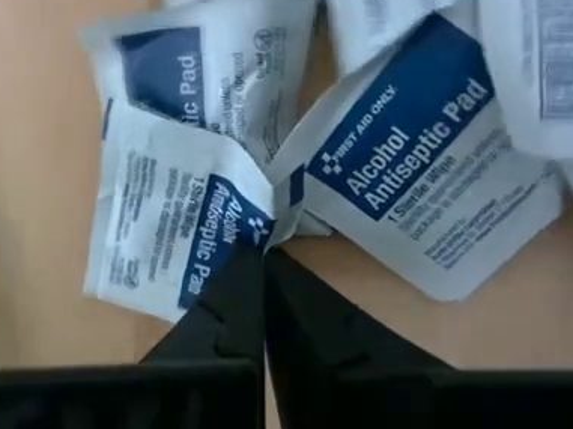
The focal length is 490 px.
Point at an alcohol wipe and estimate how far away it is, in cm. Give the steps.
Pixel: (423, 185)
Endpoints: (352, 74), (510, 255)
Size in the image = √((510 − 352)² + (255 − 74)²) = 240 px
Actual size ≈ 4.5 cm
Distance = focal length × actual size ÷ size in the image = 490 × 4.5 ÷ 240 = 9.2 cm
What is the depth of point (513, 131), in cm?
8.1
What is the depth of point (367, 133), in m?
0.088
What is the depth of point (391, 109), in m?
0.086
